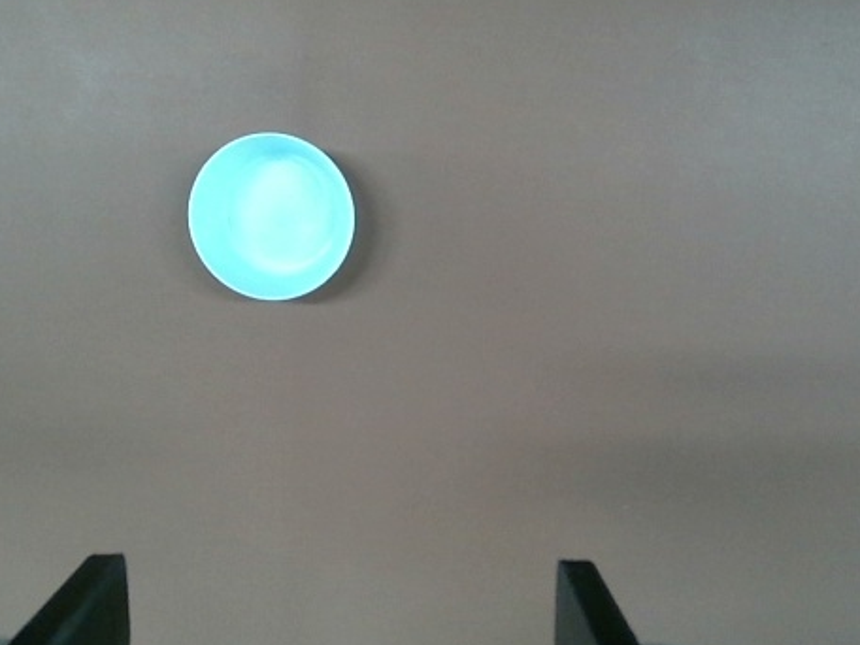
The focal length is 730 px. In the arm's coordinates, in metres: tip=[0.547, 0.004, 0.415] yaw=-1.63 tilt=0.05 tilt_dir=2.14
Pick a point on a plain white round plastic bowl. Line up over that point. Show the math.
Plain white round plastic bowl: at (268, 204)
Spot straight below the gripper: (400, 308)
Gap right in the image ~ -0.100 m
Gap up in the image ~ 0.082 m
Image right, in the arm's axes = (cos(yaw), sin(yaw)) = (cos(-1.63), sin(-1.63)) = (-0.059, -0.998)
Image up, in the arm's axes = (-sin(yaw), cos(yaw)) = (0.998, -0.059)
Move = gap right * image right + gap up * image up = -0.100 * (-0.059, -0.998) + 0.082 * (0.998, -0.059) = (0.088, 0.095) m
Target = tip + move = (0.547, 0.004) + (0.088, 0.095) = (0.635, 0.099) m
Length of the move = sqrt(0.088**2 + 0.095**2) = 0.129 m
Lined up before moving (within 0.02 m)? 0.129 >= 0.02, so no
